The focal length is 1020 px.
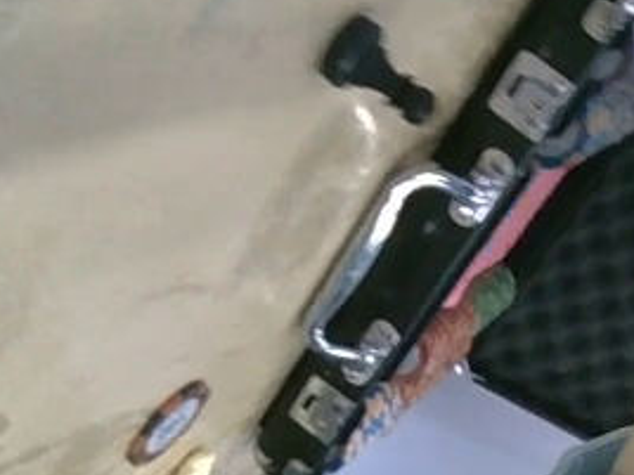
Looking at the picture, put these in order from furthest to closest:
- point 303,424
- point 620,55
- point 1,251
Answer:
point 303,424 > point 620,55 > point 1,251

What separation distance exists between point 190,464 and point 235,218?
0.568 ft

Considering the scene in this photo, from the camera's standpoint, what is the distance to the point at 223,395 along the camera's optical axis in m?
0.43

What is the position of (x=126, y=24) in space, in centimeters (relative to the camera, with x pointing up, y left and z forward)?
(4.0, 3.5, 20.6)

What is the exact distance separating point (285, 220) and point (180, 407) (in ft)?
0.28

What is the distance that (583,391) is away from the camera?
68.2 centimetres

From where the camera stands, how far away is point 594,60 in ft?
1.28

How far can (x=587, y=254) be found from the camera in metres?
0.65

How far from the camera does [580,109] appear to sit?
40.6 centimetres

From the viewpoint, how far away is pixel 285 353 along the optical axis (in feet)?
1.53

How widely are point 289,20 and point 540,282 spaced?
1.445ft

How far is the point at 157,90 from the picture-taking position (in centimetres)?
23.2

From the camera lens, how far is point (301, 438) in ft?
1.63

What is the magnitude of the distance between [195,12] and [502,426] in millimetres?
622

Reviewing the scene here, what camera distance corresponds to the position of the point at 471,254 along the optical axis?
43.9 centimetres

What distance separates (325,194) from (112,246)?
11.6cm

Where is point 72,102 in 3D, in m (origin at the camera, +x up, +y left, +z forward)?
(0.025, 0.045, 0.210)

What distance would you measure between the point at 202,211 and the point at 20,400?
6.9 centimetres

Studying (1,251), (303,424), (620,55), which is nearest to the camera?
(1,251)

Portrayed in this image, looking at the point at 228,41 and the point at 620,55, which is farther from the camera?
the point at 620,55

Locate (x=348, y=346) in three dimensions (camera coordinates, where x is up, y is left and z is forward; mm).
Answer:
(-49, -15, 458)

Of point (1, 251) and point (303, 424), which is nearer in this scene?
point (1, 251)

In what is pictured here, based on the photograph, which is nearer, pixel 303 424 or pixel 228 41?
pixel 228 41
